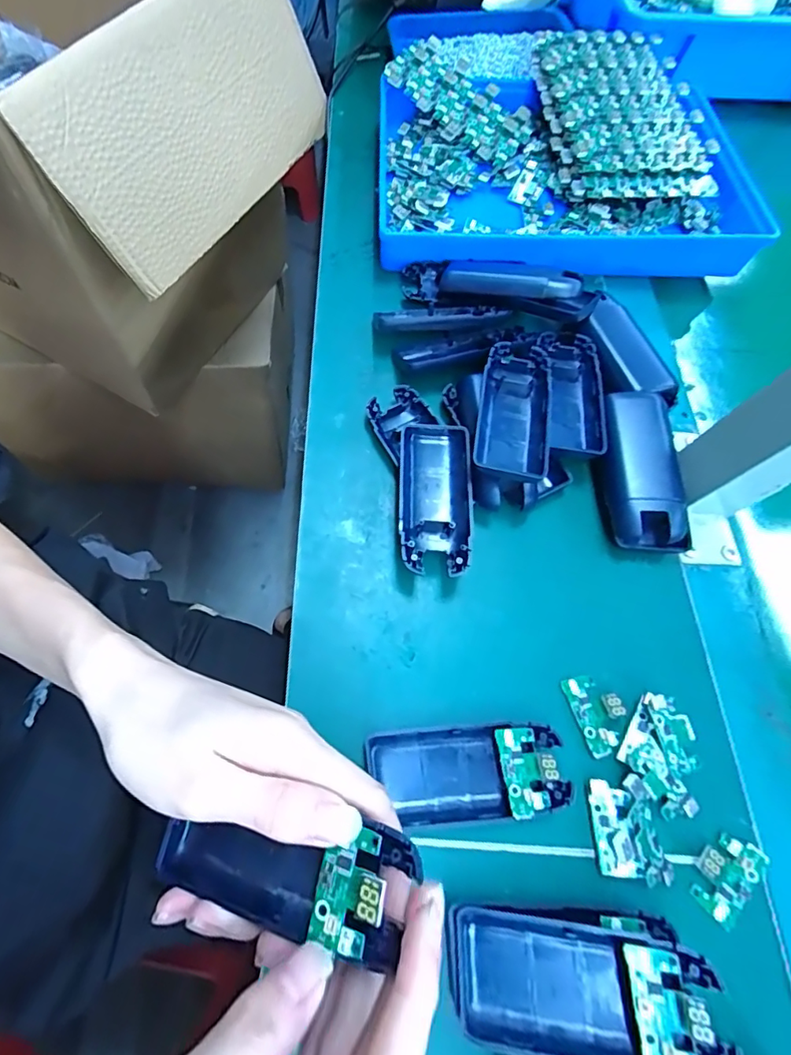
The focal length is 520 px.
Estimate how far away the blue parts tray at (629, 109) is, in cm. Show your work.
Edges: (378, 223), (777, 225)
Real size ≈ 38.1 cm
Size in the image = √((777 − 378)² + (225 − 223)²) = 399 px
Distance from the camera = focal length × real size / size in the image = 520 × 38.1 / 399 = 49.7 cm
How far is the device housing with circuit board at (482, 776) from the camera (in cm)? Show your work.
Edges: (365, 760), (561, 746)
Real size ≈ 10.3 cm
Size in the image = √((561 − 365)² + (760 − 746)²) = 196 px
Distance from the camera = focal length × real size / size in the image = 520 × 10.3 / 196 = 27.3 cm
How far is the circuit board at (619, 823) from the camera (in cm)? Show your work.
Edges: (603, 779), (624, 880)
Real size ≈ 5.2 cm
Size in the image = √((624 − 603)² + (880 − 779)²) = 103 px
Distance from the camera = focal length × real size / size in the image = 520 × 5.2 / 103 = 26.3 cm
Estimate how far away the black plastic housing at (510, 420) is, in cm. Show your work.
Edges: (513, 343), (496, 474)
Real size ≈ 9.1 cm
Size in the image = √((513 − 496)² + (474 − 343)²) = 132 px
Distance from the camera = focal length × real size / size in the image = 520 × 9.1 / 132 = 35.8 cm
